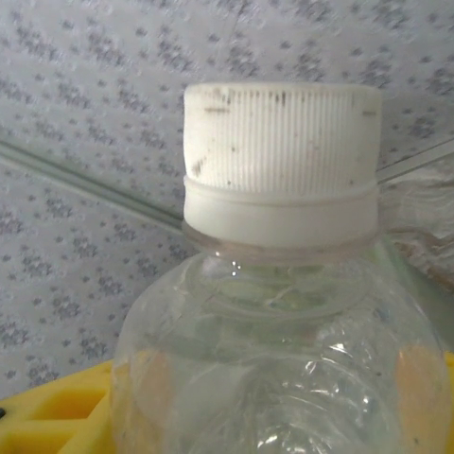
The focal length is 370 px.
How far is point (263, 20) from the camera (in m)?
0.418
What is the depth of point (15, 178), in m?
0.647
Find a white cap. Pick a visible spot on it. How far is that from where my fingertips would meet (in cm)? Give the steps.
Where the fingertips would meet: pixel (281, 367), depth ≈ 9.3 cm
White cap: pixel (281, 156), depth ≈ 6.7 cm
Forward = object depth − fingertip depth = 6.7 − 9.3 = -2.6 cm
Right of the fingertips ≈ 0.0 cm
Down from the fingertips ≈ -4.8 cm
Distance = √(forward² + right² + down²) = √((-2.6)² + 0.0² + (-4.8)²) = 5.5 cm
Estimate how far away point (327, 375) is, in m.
0.067
